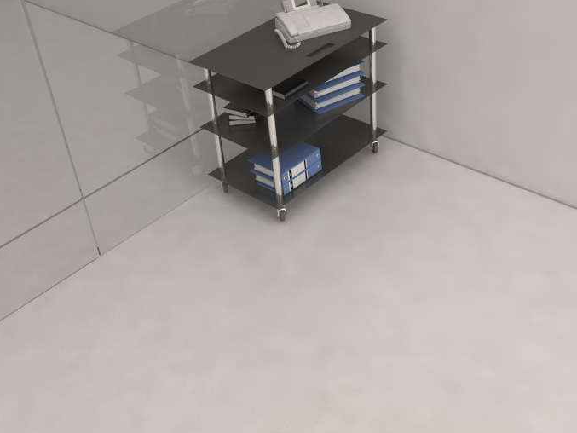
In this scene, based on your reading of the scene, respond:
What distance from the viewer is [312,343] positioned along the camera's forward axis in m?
3.49

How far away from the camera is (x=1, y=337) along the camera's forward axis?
3.68 metres

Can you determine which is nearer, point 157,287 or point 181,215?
point 157,287

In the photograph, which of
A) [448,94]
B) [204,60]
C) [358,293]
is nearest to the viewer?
[358,293]

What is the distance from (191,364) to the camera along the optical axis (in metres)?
3.45

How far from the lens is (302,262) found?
395cm

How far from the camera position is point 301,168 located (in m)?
4.21

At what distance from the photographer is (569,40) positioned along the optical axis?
366 cm

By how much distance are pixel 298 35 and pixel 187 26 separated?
1.93 feet

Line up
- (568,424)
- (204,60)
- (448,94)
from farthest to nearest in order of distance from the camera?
(448,94)
(204,60)
(568,424)

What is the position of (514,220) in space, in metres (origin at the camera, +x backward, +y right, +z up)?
(-4.09, 1.21, -0.02)

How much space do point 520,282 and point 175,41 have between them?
2.13m

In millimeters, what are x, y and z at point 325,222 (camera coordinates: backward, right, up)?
(-4198, 203, -31)

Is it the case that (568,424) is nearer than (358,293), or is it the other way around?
(568,424)

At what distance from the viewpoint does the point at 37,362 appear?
3525 mm

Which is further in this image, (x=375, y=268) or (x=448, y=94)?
(x=448, y=94)

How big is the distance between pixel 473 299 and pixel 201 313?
132cm

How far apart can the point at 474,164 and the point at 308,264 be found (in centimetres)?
125

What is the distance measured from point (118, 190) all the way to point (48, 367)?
102 cm

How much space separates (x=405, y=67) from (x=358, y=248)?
1180 millimetres

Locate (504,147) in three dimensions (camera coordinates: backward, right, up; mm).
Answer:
(-4254, 1204, 388)

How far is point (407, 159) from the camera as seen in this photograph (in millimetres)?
4619

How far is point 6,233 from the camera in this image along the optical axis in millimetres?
3598
